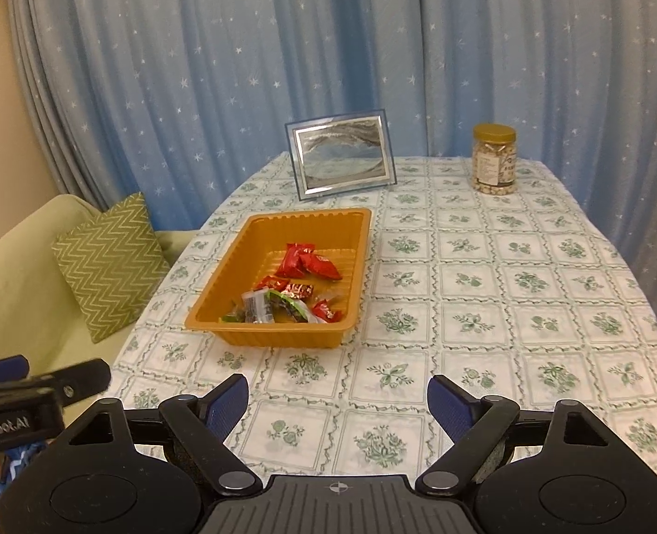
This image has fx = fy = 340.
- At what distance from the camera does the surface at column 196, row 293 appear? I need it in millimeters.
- Maybe 551 mm.
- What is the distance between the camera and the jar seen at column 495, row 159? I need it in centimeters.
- Its depth is about 62.7 cm.
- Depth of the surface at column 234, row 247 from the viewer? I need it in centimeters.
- Roughly 52.3 cm from the viewpoint.
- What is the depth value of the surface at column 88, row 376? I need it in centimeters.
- Depth: 14.0 cm.
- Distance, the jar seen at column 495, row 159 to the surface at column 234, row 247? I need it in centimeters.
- Straight line: 52.8 cm.
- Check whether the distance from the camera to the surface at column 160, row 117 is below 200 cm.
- Yes
